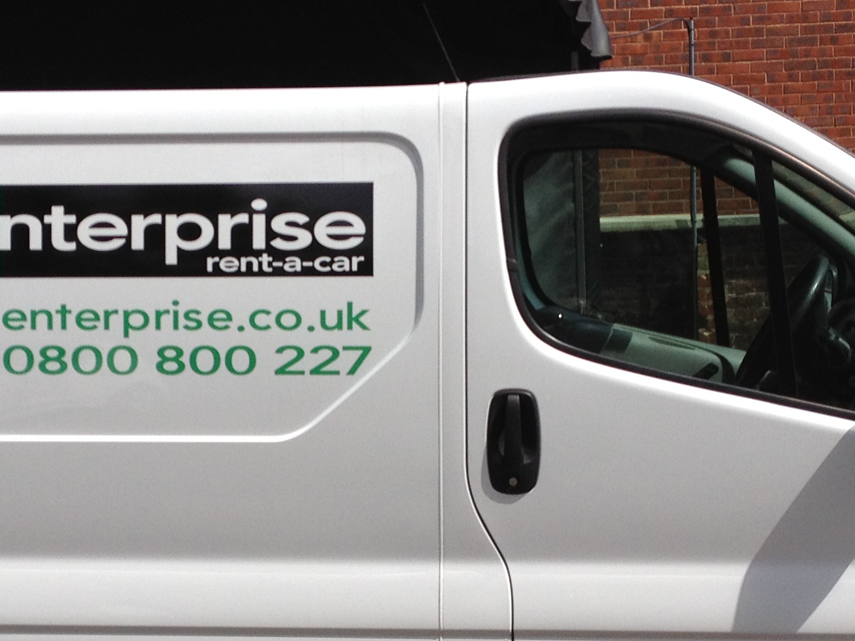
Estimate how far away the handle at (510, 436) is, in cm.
470.9
